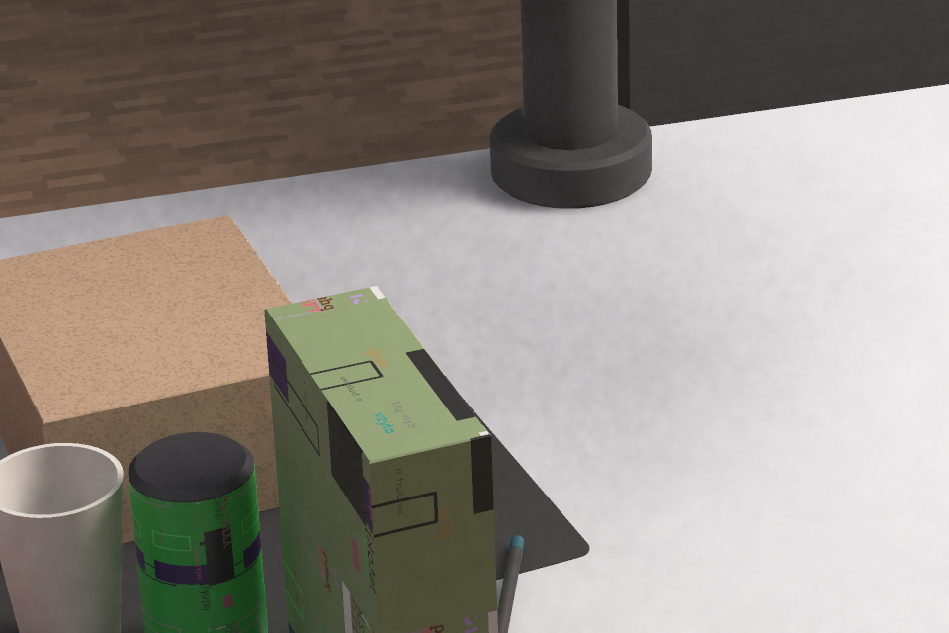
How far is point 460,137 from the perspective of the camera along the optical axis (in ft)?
11.659

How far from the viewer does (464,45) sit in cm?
379.7

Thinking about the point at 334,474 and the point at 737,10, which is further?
the point at 737,10

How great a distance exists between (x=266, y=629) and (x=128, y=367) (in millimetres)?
194

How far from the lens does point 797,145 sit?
2.128 metres

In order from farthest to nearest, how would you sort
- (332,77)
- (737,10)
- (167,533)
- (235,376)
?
(332,77) > (737,10) > (235,376) > (167,533)

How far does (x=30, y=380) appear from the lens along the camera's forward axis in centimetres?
168.2

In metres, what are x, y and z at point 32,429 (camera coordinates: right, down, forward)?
(-0.252, 0.065, 1.679)

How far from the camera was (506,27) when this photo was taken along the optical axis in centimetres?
384.3

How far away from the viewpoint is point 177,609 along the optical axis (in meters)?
1.547

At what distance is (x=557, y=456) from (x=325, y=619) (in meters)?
0.298

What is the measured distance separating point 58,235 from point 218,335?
1.165 feet

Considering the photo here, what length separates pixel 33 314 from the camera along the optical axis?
1.751m

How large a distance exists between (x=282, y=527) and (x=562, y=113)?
570 millimetres

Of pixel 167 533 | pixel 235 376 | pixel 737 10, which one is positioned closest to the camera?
pixel 167 533

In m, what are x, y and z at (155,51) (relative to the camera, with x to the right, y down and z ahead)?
(-0.412, -0.342, 3.810)

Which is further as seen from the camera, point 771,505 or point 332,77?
point 332,77

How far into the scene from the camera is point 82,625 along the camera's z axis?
5.154 feet

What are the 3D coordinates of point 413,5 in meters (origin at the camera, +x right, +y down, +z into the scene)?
(-0.081, -0.413, 3.917)

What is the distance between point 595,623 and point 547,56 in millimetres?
537

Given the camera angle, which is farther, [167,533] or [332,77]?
[332,77]

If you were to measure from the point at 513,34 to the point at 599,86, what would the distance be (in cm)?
179.8

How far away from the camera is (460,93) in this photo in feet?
12.029
